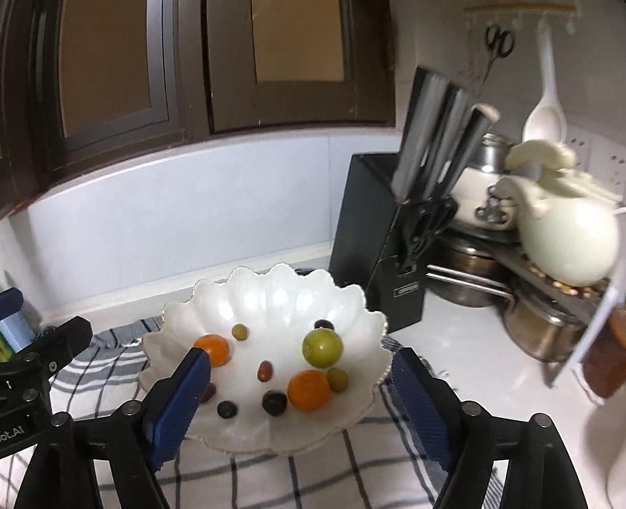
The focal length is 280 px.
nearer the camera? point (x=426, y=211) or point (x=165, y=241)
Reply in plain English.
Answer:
It's point (x=426, y=211).
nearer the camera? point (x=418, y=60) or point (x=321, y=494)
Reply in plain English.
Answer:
It's point (x=321, y=494).
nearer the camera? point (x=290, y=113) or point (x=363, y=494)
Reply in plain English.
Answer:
It's point (x=363, y=494).
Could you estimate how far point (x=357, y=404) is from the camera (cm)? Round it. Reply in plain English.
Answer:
Approximately 23 centimetres.
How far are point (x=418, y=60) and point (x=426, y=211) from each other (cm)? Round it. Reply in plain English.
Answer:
About 36 centimetres, straight-line.
